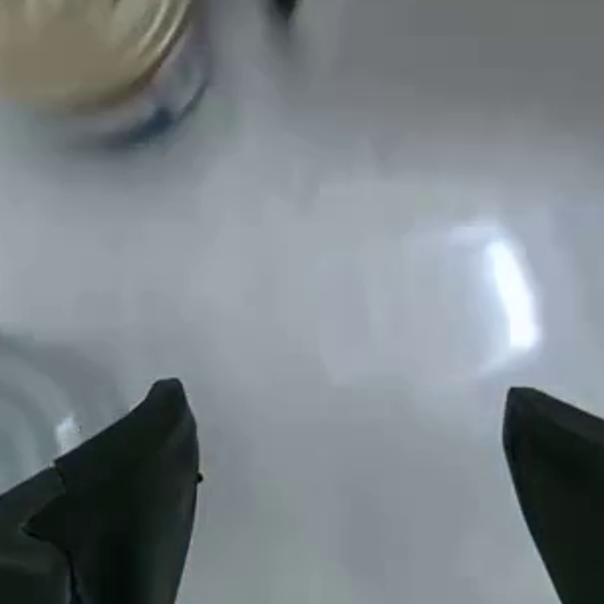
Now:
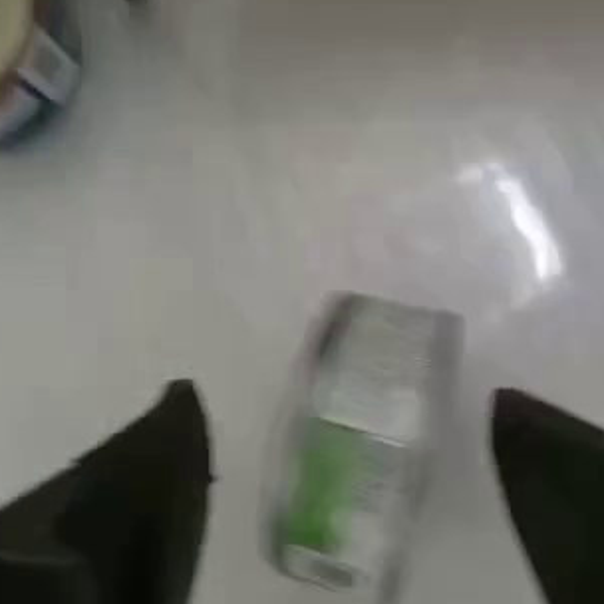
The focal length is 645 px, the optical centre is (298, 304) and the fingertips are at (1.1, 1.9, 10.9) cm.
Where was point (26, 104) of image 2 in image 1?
[143, 111]
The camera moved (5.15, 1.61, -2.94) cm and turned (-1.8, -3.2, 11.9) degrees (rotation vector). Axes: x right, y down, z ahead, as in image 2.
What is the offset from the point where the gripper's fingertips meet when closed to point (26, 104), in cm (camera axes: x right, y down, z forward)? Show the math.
Match in image 1: (143, 111)
Lens distortion: small
Corrected for the turn = (143, 111) rotated by (1.8, 3.2, -11.9) degrees = (141, 124)
Shift in x = 141 − 26 = 115 px
Pixels from centre = 141 − 298 = -157 px
Depth = (focal length × move right − pixels from centre × move ahead) / shift = (645 × 5.15 − (-157) × (-2.94)) / 115 = (3321.75 − 461.58) / 115 = 2860.17 / 115 = 24.9 cm
Right of the camera = (x − centre x) × depth / focal length = (26 − 298) × 24.9 / 645 = -10.5 cm
Down from the camera = (y − centre y) × depth / focal length = (104 − 304) × 24.9 / 645 = -7.7 cm
From the fingertips = (right, down, depth) − fingertips = (-10.5, -7.7, 24.9) − (1.1, 1.9, 10.9) = (-11.6, -9.6, 14.0) cm
Between the fingers? no
